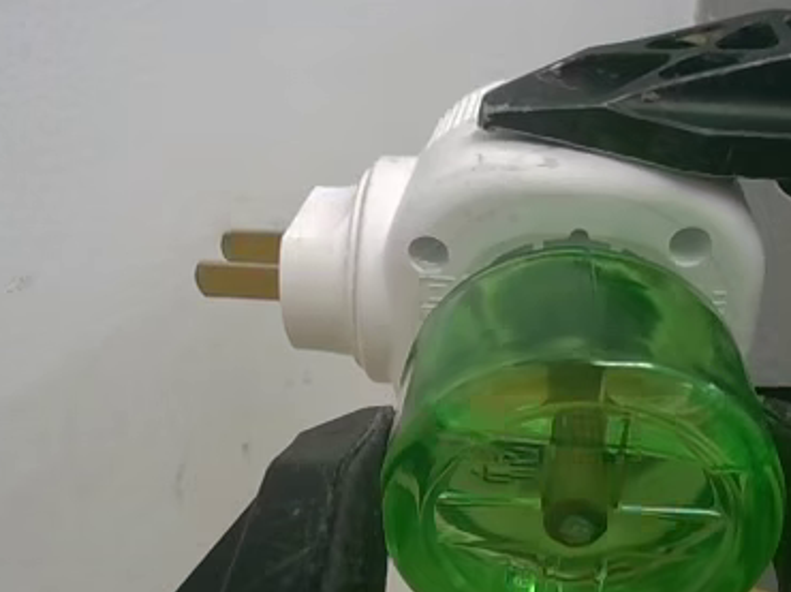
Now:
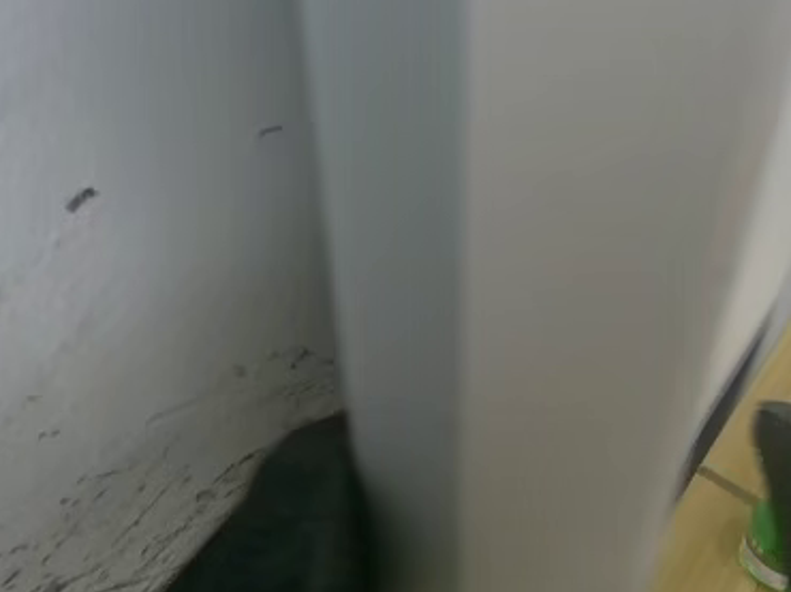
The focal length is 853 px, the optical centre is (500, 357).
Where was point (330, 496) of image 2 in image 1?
on the gripper
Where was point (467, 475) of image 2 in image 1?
out of view
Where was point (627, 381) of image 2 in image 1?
out of view
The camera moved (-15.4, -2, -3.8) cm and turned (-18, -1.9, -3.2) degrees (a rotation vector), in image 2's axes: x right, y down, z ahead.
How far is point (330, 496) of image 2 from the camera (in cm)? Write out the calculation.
Same point in image 1: it moves with the camera, so can't triangulate
Depth ≈ 7.2 cm
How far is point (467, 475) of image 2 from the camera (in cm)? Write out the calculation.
Same point in image 1: out of view, so can't triangulate
Depth ≈ 7.3 cm
